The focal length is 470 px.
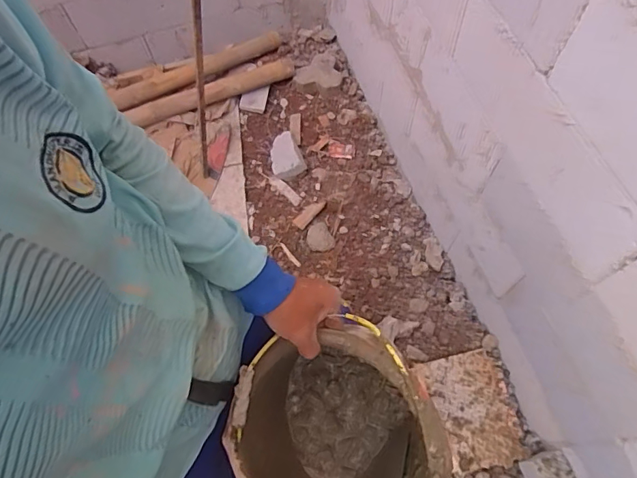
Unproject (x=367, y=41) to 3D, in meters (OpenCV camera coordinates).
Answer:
(0.160, -0.645, 1.528)

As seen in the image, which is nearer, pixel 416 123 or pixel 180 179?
pixel 180 179

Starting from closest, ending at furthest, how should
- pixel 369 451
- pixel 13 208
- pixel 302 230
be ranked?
pixel 13 208, pixel 369 451, pixel 302 230

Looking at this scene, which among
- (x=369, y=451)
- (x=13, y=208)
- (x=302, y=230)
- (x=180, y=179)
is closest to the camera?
(x=13, y=208)

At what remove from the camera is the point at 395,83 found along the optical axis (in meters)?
1.44

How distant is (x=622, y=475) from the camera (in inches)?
35.88

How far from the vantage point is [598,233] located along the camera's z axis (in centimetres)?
76.9

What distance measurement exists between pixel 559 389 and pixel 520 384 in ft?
0.61

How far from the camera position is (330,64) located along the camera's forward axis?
174.9cm

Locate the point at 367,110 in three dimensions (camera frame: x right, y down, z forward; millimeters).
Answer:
(177, -463, 1687)

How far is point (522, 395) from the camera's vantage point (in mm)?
1208

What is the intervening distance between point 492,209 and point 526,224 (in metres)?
0.13

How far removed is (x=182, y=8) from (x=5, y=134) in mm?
1625

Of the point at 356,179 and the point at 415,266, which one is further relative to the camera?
the point at 356,179

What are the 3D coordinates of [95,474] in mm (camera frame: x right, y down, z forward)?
(-164, 173, 343)

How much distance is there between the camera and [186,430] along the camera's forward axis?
1.596 ft

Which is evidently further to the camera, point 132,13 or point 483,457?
point 132,13

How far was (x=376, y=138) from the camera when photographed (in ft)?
5.38

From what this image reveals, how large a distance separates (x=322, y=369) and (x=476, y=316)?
764 millimetres

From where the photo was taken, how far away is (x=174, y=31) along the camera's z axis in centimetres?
169.5

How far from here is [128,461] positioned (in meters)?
0.38

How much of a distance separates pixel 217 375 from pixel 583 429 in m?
0.87

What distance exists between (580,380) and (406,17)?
944mm
